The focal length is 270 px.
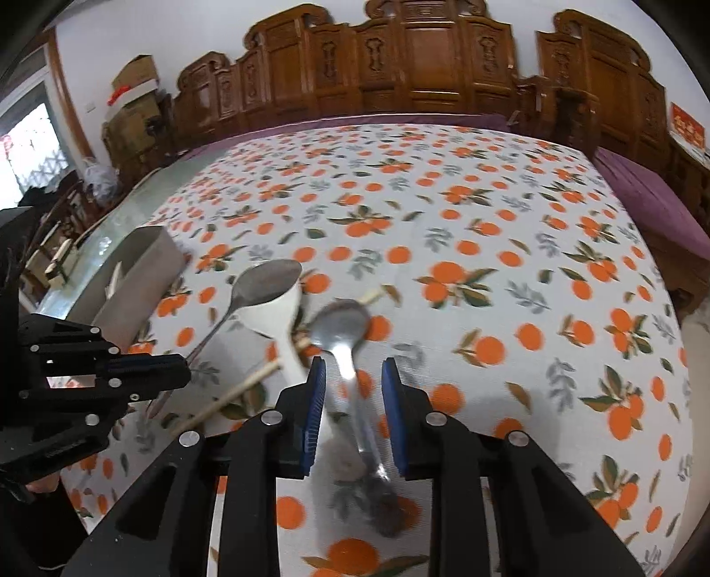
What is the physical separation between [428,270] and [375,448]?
14.0 cm

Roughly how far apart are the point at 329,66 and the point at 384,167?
1.070m

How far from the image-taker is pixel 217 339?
206mm

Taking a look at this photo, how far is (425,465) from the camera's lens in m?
0.063

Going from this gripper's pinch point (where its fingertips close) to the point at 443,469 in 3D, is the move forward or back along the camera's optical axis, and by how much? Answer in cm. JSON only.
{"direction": "back", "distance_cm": 7.3}

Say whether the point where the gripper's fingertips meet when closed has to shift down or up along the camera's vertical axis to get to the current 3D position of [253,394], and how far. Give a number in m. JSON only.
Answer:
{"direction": "down", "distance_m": 0.028}

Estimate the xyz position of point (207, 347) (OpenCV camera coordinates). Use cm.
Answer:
(-12.2, 4.0, 20.2)

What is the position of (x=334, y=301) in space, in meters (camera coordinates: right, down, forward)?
(-0.014, 0.002, 0.209)

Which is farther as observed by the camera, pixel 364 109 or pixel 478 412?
pixel 364 109

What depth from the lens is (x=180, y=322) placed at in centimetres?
22.8

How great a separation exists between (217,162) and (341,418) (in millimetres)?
679

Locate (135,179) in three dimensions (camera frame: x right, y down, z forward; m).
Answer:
(-1.491, -0.823, 1.283)

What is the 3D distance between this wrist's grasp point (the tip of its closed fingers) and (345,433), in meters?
0.044

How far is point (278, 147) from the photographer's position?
51.7 centimetres

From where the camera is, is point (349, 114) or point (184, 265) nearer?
point (184, 265)

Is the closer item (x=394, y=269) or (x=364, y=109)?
(x=394, y=269)

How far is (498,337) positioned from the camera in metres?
0.164

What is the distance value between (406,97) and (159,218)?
1.036 meters

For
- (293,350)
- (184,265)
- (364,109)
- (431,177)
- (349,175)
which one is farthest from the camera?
(364,109)

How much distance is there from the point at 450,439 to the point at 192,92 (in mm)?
2153

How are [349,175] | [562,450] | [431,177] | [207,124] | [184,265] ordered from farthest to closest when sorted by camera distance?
1. [207,124]
2. [349,175]
3. [431,177]
4. [184,265]
5. [562,450]

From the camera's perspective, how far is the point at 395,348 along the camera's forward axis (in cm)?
17.5

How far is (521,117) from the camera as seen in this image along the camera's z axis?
58.6 cm

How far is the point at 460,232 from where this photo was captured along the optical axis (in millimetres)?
236

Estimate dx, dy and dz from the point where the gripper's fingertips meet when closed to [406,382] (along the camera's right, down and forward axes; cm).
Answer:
(3.1, 1.4, 3.0)

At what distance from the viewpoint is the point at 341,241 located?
25.5 cm

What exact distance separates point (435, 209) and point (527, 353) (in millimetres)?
173
